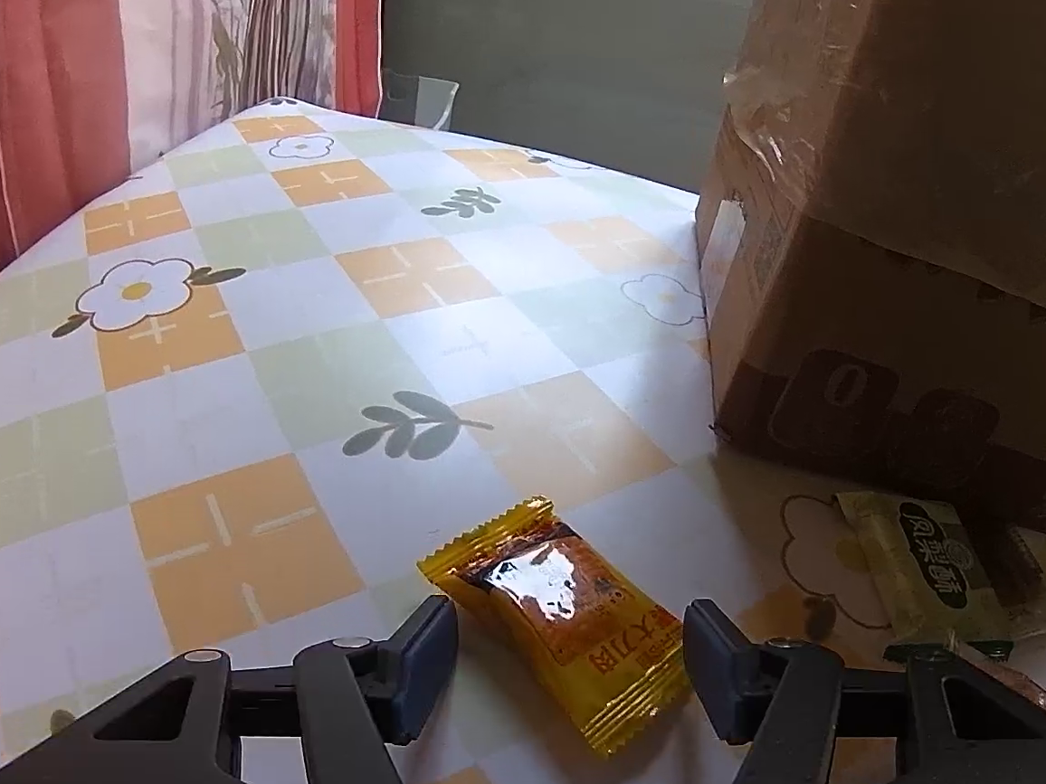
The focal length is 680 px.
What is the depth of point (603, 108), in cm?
127.2
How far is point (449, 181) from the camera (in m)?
0.356
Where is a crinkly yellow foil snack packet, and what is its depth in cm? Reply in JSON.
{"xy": [558, 619], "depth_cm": 14.9}
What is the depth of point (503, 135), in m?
1.319
